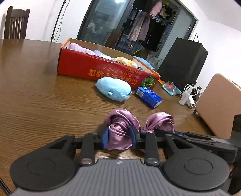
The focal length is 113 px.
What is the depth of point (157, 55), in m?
2.241
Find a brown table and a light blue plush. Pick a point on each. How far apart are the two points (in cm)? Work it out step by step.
Brown table: at (37, 105), depth ≈ 15.3 cm
Light blue plush: at (113, 89), depth ≈ 24.2 cm
Difference across the image ≈ 12.9 cm
Depth difference = 24.2 - 15.3 = 8.9 cm
Straight-line distance = √(difference across the image² + depth difference²) = √(12.9² + 8.9²) = 15.7 cm
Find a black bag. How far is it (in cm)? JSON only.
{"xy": [180, 63], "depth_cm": 56.1}
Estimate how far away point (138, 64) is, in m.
0.485
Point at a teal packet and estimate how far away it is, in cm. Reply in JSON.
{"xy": [171, 89], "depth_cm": 51.0}
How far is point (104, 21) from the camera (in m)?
1.618
